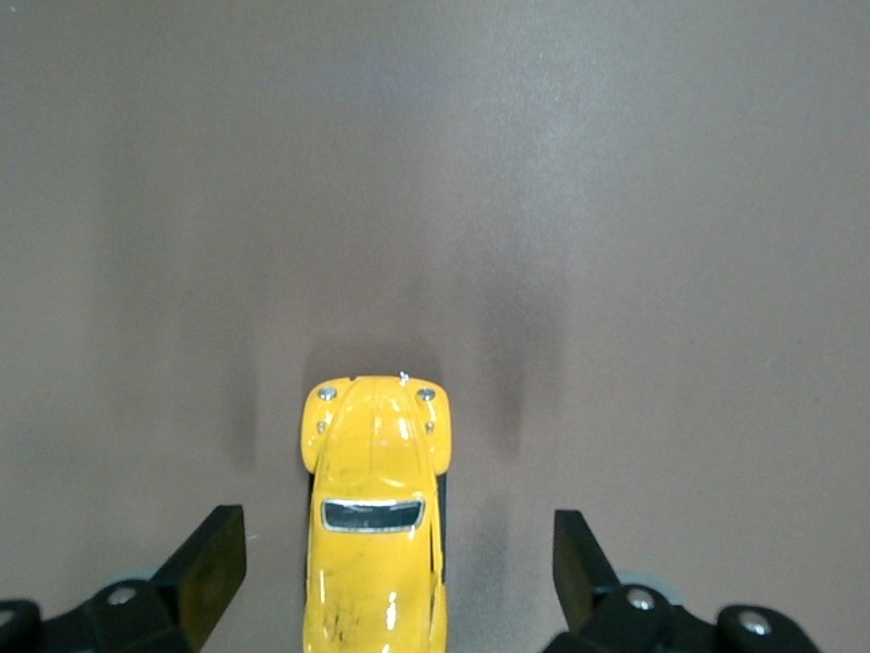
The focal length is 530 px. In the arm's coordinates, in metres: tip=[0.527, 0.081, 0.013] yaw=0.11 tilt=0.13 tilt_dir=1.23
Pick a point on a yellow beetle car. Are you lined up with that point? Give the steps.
Yellow beetle car: at (375, 436)
Spot straight below the gripper: (403, 520)
Error right in the image ≈ -0.007 m
Error up in the image ≈ 0.030 m
Image right, in the arm's axes = (cos(yaw), sin(yaw)) = (cos(0.11), sin(0.11)) = (0.994, 0.110)
Image up, in the arm's axes = (-sin(yaw), cos(yaw)) = (-0.110, 0.994)
Move = error right × image right + error up × image up = -0.007 × (0.994, 0.110) + 0.030 × (-0.110, 0.994) = (-0.010, 0.029) m
New position = tip + move = (0.527, 0.081) + (-0.010, 0.029) = (0.517, 0.110) m
Distance to move = √((-0.010)² + 0.029²) = 0.031 m
Lined up (within 0.02 m)? 0.031 ≥ 0.02, so no
